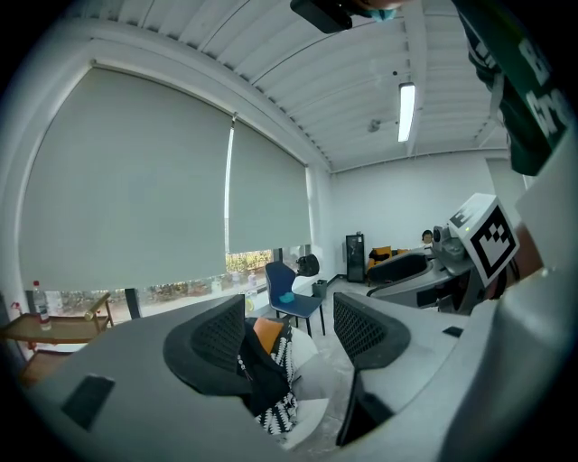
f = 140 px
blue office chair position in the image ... 301,306
